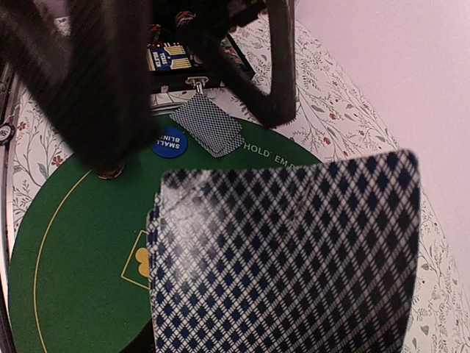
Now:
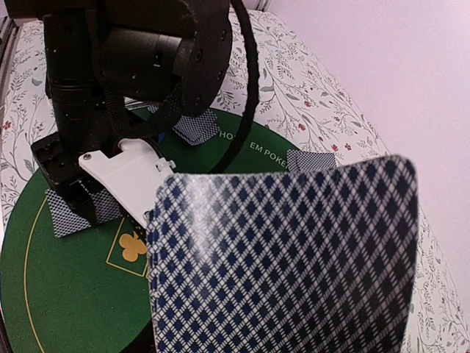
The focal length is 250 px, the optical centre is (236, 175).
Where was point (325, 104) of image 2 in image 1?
[350, 117]
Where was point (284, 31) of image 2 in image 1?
[309, 40]
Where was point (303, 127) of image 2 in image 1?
[328, 141]
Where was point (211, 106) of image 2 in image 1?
[236, 116]
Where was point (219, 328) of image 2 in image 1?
moved
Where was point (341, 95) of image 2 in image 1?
[366, 108]
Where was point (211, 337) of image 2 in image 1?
moved
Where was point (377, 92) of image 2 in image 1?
[403, 106]
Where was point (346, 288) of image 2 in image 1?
on the gripper
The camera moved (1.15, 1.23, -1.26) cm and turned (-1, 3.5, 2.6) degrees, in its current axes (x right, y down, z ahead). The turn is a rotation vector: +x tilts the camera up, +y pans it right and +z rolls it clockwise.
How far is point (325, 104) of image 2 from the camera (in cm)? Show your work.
Match in image 1: (350, 117)
Lens distortion: too large to triangulate
Estimated depth ≈ 49.7 cm
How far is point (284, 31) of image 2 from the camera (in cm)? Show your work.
Match in image 1: (309, 40)
Lens distortion: too large to triangulate
Estimated depth ≈ 62.2 cm
